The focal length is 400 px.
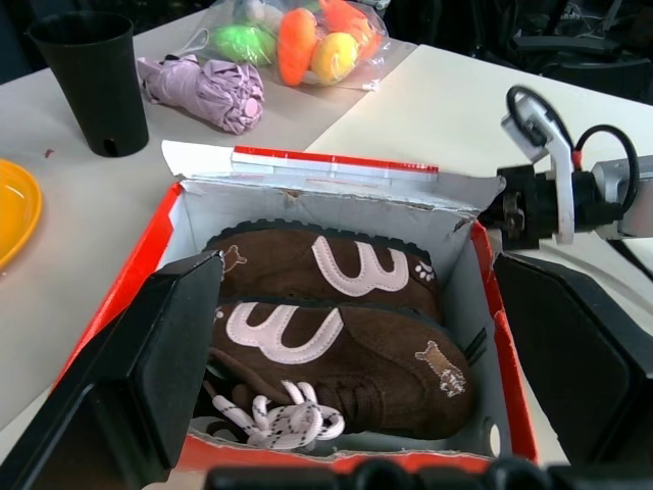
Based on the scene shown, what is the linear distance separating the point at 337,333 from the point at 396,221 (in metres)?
0.088

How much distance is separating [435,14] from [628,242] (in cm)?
87.3

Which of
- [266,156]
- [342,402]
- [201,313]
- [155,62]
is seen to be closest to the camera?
[201,313]

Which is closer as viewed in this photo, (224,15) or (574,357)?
(574,357)

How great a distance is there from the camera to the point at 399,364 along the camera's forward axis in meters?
0.195

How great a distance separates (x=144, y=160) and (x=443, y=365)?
1.139ft

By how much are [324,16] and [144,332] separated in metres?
0.544

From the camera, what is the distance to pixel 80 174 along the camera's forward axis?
380mm

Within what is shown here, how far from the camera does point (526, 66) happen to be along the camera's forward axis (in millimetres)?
952

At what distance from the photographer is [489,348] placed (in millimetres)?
209

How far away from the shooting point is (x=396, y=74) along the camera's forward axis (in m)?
0.585

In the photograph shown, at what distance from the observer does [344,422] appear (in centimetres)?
18.3

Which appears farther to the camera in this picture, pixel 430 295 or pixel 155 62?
pixel 155 62

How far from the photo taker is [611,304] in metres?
0.068

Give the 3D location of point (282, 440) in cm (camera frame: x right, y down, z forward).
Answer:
(-1.8, 8.0, 16.4)

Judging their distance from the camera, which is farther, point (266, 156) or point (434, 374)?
point (266, 156)

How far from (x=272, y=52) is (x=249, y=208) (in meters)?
0.344

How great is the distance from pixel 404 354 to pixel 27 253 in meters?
0.299

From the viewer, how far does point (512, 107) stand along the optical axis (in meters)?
0.268

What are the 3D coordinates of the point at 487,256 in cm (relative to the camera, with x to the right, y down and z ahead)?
(9.4, 0.6, 23.6)

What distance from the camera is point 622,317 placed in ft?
0.214

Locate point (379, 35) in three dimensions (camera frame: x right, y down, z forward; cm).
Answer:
(7.1, -29.1, 54.8)

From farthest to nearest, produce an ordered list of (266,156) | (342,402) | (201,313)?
(266,156), (342,402), (201,313)
